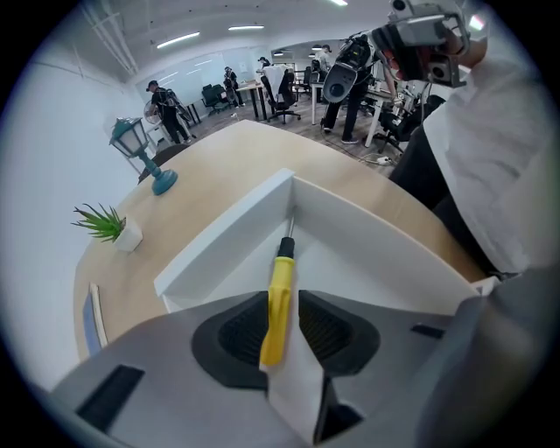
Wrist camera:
Input: Give me the depth of the surface at x=398, y=255. Tell me briefly.
Output: About 0.091 meters.
Input: Depth reading at the surface at x=360, y=223? Tell me briefly.
Output: 0.105 meters or so.
Input: Roughly how far is the surface at x=269, y=156 from the surface at x=318, y=258 in the actual scene? Tell me briefly.
Output: Just about 0.227 meters.
Input: Let me check the distance from the surface at x=360, y=223 to the surface at x=208, y=311. Tell me briefly.
Output: It comes to 0.131 meters.
Input: Find the distance between the surface at x=208, y=311 and the camera. Tell me briefly.
Output: Close to 0.063 meters.
Input: Need the farther of the surface at x=380, y=120 and the surface at x=361, y=140 from the camera. Tell me briefly.
Output: The surface at x=361, y=140 is farther.
